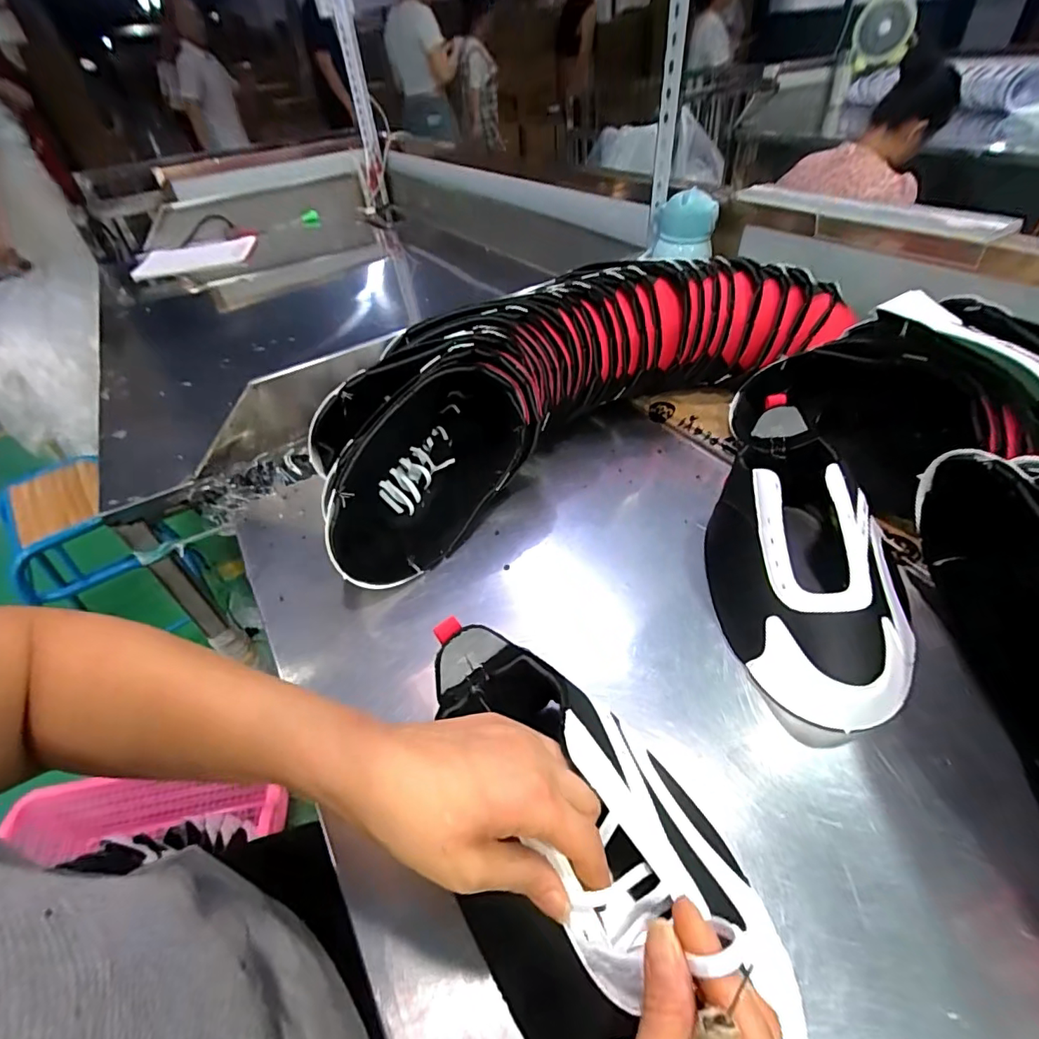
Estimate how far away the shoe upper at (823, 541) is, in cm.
41.6
